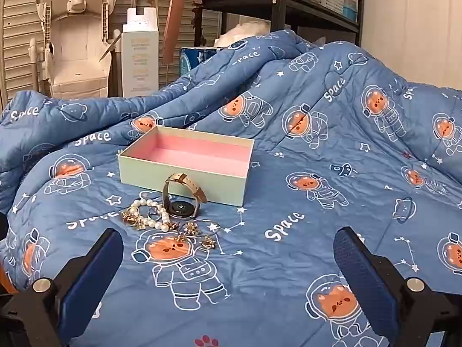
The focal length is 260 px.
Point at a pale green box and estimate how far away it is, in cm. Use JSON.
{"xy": [185, 150], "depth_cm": 51.9}
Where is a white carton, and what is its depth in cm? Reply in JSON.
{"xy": [140, 30], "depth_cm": 69.3}
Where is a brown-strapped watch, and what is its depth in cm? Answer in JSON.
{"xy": [178, 208], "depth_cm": 35.4}
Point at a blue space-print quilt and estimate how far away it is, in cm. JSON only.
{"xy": [249, 333], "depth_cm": 18.6}
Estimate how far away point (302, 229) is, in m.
0.328
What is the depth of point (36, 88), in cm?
110.0
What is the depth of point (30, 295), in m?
0.054
